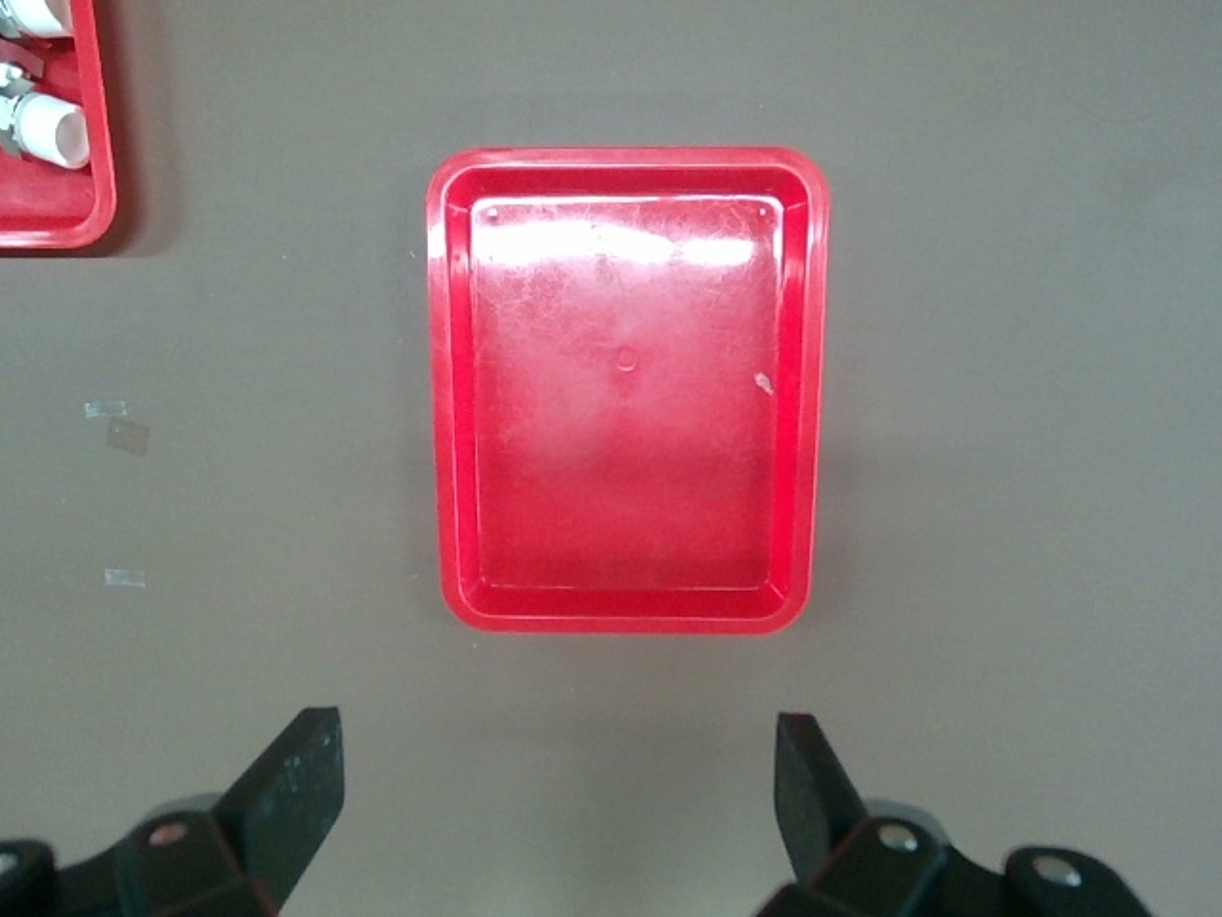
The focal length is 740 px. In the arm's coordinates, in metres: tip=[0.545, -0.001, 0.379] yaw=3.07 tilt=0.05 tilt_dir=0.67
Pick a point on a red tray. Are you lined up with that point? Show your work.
Red tray: at (625, 297)
Where the gripper would land: (615, 464)
Error right in the image ≈ 0.010 m
Error up in the image ≈ 0.119 m
Image right, in the arm's axes = (cos(yaw), sin(yaw)) = (cos(3.07), sin(3.07)) = (-0.997, 0.072)
Image up, in the arm's axes = (-sin(yaw), cos(yaw)) = (-0.072, -0.997)
Move = error right × image right + error up × image up = 0.010 × (-0.997, 0.072) + 0.119 × (-0.072, -0.997) = (-0.019, -0.118) m
New position = tip + move = (0.545, -0.001) + (-0.019, -0.118) = (0.526, -0.119) m
Length of the move = √((-0.019)² + (-0.118)²) = 0.120 m
Lined up (within 0.02 m)? 0.120 ≥ 0.02, so no
